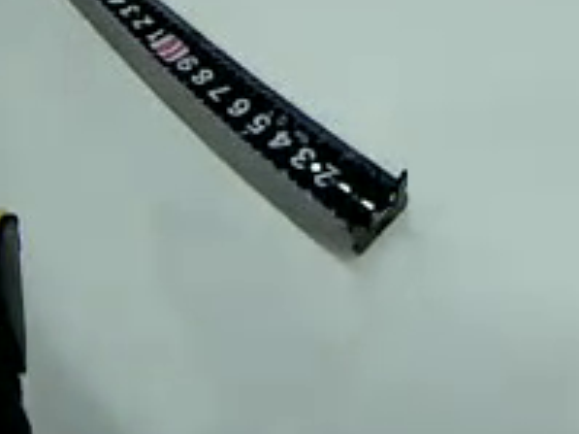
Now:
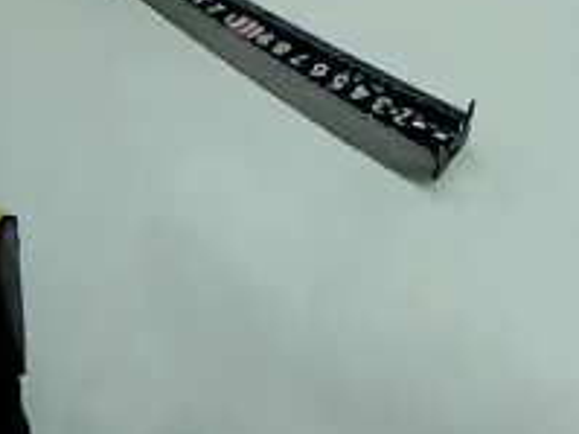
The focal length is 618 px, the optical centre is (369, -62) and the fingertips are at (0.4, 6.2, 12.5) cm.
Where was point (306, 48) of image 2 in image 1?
[230, 77]
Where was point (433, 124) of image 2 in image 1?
[360, 189]
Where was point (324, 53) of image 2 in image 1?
[248, 87]
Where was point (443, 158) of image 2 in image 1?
[374, 227]
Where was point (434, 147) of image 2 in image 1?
[360, 217]
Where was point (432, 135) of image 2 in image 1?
[358, 203]
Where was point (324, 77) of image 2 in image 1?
[242, 117]
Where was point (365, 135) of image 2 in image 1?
[281, 193]
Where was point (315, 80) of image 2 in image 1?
[231, 120]
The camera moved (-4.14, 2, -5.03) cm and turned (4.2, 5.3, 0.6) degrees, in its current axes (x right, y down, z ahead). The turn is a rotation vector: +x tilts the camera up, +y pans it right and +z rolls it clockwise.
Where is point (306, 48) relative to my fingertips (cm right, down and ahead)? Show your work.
Same point in image 1: (230, 77)
Lens distortion: small
Corrected for the turn = (230, 77) rotated by (-4.2, -5.3, -0.6) degrees = (167, 132)
Shift in x = 167 − 306 = -139 px
Pixels from centre = 167 − 369 = -202 px
Depth = (focal length × move right − pixels from centre × move ahead) ÷ shift = (618 × (-4.14) − (-202) × (-5.03)) ÷ (-139) = (-2558.52 − 1016.06) ÷ (-139) = -3574.58 ÷ (-139) = 25.7 cm
Right of the camera = (x − centre x) × depth ÷ focal length = (306 − 369) × 25.7 ÷ 618 = -2.6 cm
Down from the camera = (y − centre y) × depth ÷ focal length = (48 − (-62)) × 25.7 ÷ 618 = 4.6 cm
Offset = (right, down, depth) − fingertips = (-2.6, 4.6, 25.7) − (0.4, 6.2, 12.5) = (-3.0, -1.6, 13.2) cm
Between the fingers? no
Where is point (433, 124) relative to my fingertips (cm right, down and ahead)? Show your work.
Same point in image 1: (360, 189)
Lens distortion: large, but it has little effect on this depth
Corrected for the turn = (360, 189) rotated by (-4.2, -5.3, -0.6) degrees = (304, 245)
Shift in x = 304 − 433 = -129 px
Pixels from centre = 304 − 369 = -65 px
Depth = (focal length × move right − pixels from centre × move ahead) ÷ shift = (618 × (-4.14) − (-65) × (-5.03)) ÷ (-129) = (-2558.52 − 326.95) ÷ (-129) = -2885.47 ÷ (-129) = 22.4 cm
Right of the camera ≈ 2.4 cm
Down from the camera ≈ 7.0 cm
Offset = (right, down, depth) − fingertips = (2.4, 7.0, 22.4) − (0.4, 6.2, 12.5) = (2.0, 0.8, 9.9) cm
Between the fingers? no
